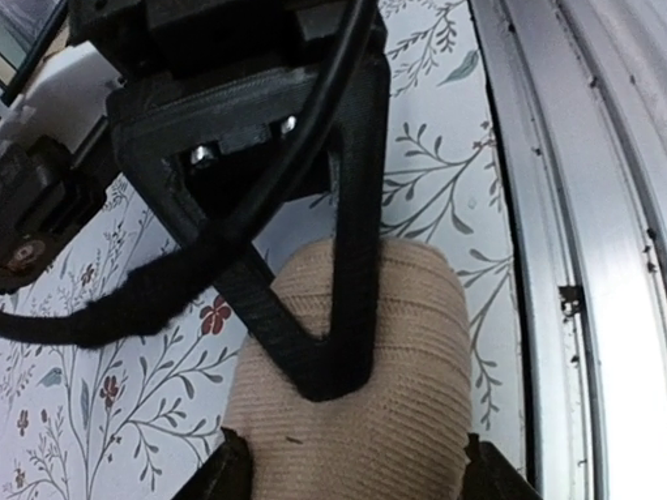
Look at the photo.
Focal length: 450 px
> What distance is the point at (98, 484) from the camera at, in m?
0.169 meters
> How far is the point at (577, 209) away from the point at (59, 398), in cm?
26.6 centimeters
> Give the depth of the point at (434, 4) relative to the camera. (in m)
0.222 meters
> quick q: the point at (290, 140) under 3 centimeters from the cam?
No
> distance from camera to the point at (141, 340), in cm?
19.8 centimeters
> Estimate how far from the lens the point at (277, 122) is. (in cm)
9.4 centimeters
